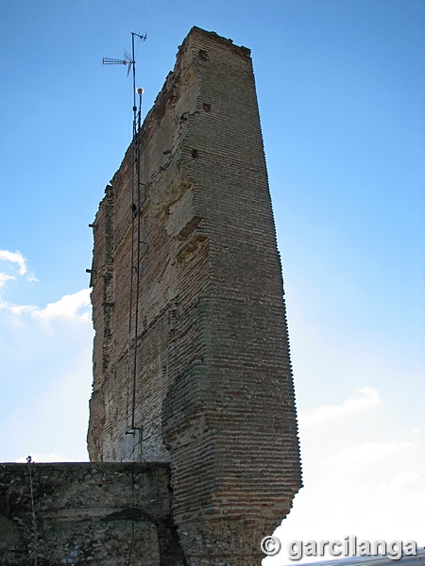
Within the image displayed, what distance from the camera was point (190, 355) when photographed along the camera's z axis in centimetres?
689

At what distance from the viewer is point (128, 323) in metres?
10.1

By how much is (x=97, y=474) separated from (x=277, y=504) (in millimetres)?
2163

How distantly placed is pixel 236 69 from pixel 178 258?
3.53 m

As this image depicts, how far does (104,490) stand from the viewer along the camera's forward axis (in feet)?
21.9

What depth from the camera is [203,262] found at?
7285 mm

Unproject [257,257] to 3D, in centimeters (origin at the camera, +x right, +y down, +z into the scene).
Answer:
(60, -35, 752)

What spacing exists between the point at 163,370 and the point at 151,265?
76.5 inches

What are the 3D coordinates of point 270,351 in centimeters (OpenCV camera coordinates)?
(71, 84, 690)

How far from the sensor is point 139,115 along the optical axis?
36.8ft

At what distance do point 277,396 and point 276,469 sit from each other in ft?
2.75

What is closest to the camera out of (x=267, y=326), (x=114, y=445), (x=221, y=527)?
(x=221, y=527)

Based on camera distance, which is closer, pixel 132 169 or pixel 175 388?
pixel 175 388

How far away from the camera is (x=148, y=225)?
9.82 meters

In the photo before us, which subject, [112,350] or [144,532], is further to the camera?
[112,350]

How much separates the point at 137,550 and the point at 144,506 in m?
0.51

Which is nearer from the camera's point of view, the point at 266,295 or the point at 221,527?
the point at 221,527

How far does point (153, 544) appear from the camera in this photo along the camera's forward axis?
648 centimetres

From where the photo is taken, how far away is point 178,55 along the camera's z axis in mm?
9523

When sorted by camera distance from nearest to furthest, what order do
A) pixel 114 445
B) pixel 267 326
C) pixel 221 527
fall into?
pixel 221 527, pixel 267 326, pixel 114 445

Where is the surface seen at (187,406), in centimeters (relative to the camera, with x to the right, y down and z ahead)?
(-29, 142, 651)

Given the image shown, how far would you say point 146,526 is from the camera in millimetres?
6582

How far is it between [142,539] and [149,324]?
338 cm
